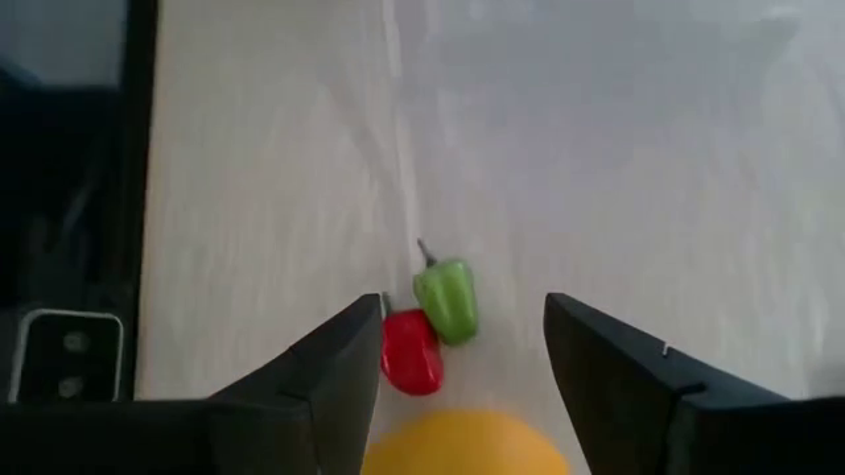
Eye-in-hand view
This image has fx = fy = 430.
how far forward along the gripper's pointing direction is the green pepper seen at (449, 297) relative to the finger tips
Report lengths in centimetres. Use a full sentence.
The gripper's remaining advance to be level with the green pepper seen at (449, 297) is 5.9 centimeters.
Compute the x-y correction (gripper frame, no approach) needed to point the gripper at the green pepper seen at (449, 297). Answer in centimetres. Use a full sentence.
The alignment correction needed for the green pepper seen at (449, 297) in the tool frame is 0.3 centimeters left and 2.8 centimeters down.
